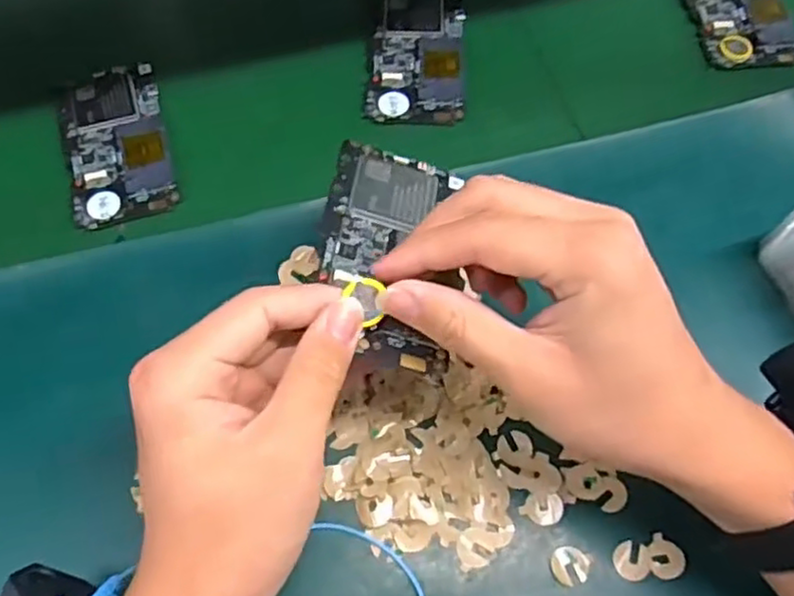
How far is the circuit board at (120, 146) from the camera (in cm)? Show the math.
Endpoints: (100, 71), (130, 220)
True span ≈ 9.9 cm
Span in pixels = sqrt((130 - 100)^2 + (220 - 71)^2) = 152 px
Focal length ≈ 680 px
Distance = focal length * true span / span in pixels = 680 * 9.9 / 152 = 44.3 cm
